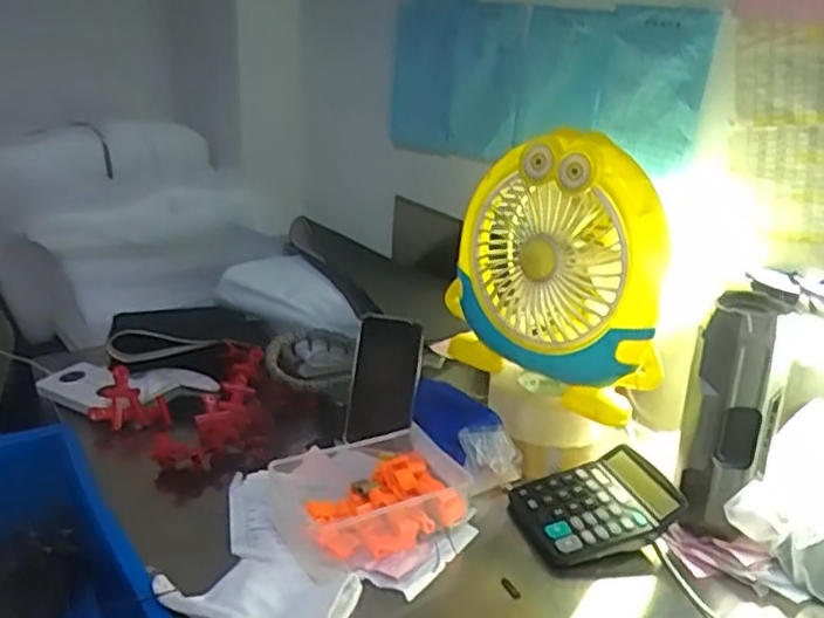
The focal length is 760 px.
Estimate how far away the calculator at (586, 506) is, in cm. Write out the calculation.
Edge pixels: (527, 541), (673, 484)
Actual size ≈ 15.5 cm
Size in the image = √((673 − 527)² + (541 − 484)²) = 157 px
Distance from the camera = focal length × actual size ÷ size in the image = 760 × 15.5 ÷ 157 = 75.0 cm
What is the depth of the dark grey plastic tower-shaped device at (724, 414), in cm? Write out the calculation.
Edge pixels: (753, 291), (707, 534)
Actual size ≈ 23.1 cm
Size in the image = √((753 − 707)² + (534 − 291)²) = 247 px
Distance from the camera = focal length × actual size ÷ size in the image = 760 × 23.1 ÷ 247 = 71.1 cm
